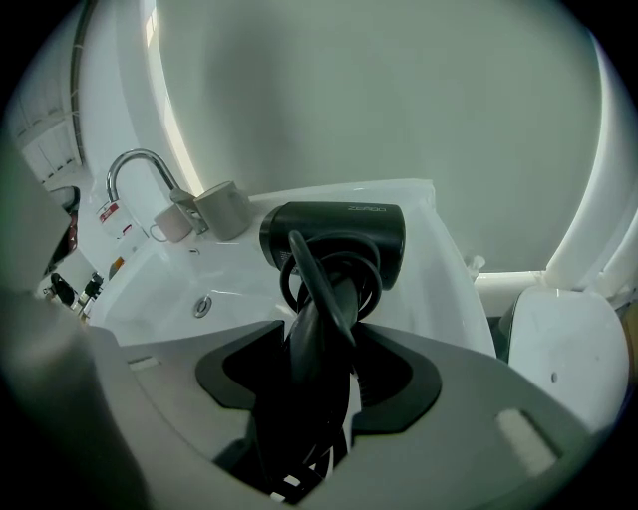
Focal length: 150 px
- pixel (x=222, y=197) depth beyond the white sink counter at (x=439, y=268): 7.6 cm
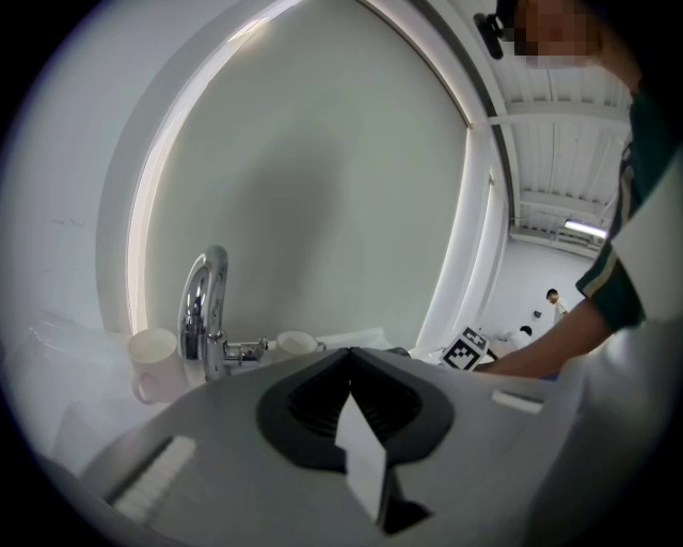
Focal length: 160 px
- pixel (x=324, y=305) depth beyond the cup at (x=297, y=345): 31.7 cm
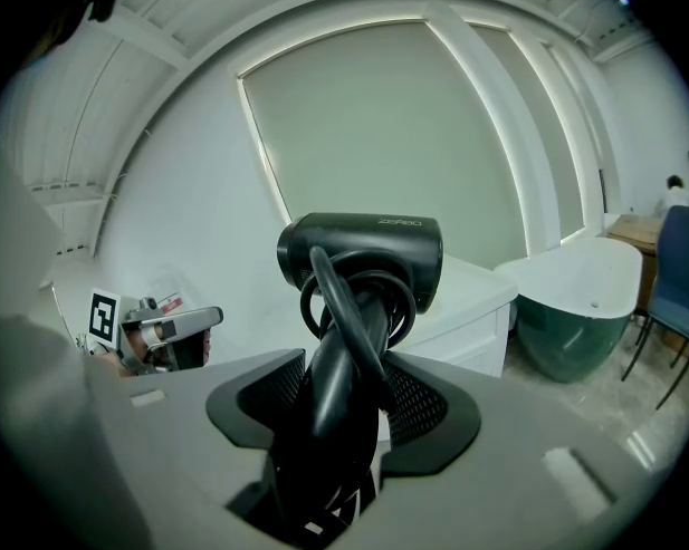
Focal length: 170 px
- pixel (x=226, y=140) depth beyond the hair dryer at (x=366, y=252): 63.9 cm
